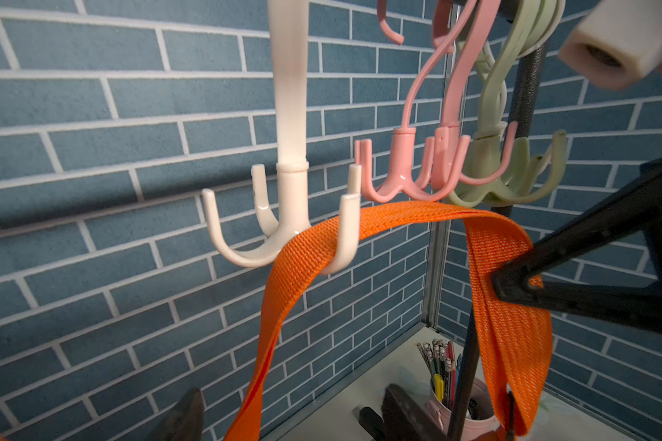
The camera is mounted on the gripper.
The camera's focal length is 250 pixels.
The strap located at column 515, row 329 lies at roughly 15 centimeters from the camera.
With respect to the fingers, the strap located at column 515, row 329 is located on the right.
